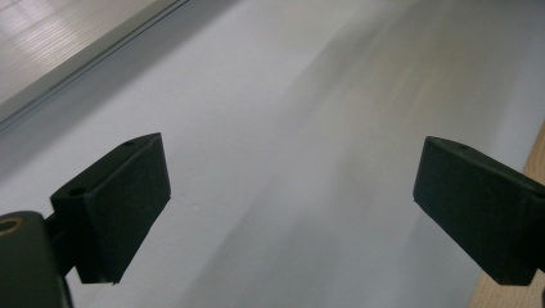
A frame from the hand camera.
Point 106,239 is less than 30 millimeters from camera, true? no
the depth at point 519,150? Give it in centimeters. 14.7 centimeters
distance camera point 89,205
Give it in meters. 0.063 meters
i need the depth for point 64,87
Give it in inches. 7.9 inches
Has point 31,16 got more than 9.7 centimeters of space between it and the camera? yes
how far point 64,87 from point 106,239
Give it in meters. 0.187 meters
